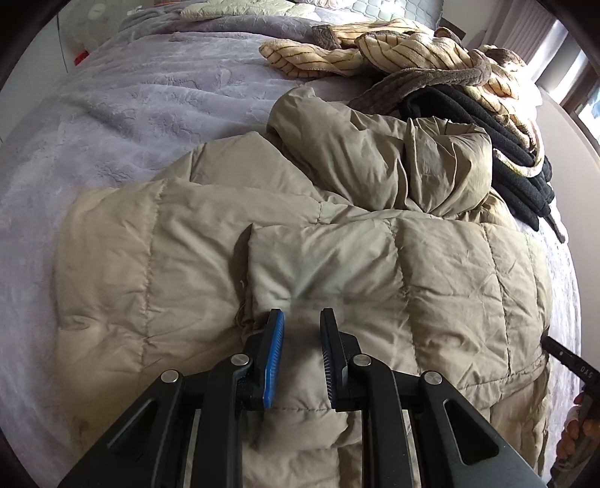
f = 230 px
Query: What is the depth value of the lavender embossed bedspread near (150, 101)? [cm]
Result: 21.2
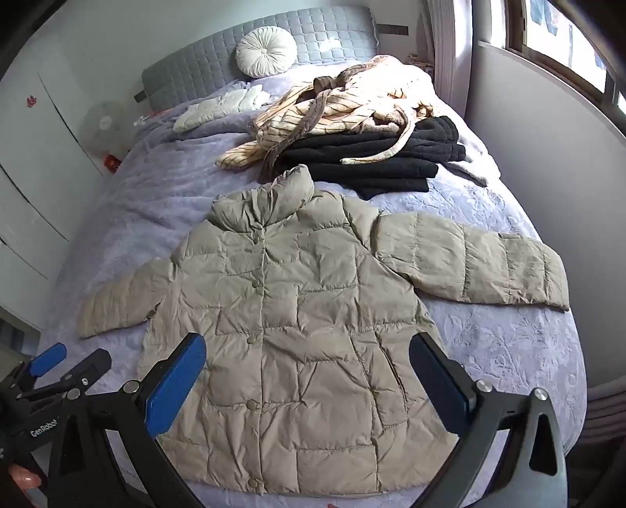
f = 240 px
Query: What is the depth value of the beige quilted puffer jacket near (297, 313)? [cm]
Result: 39.3
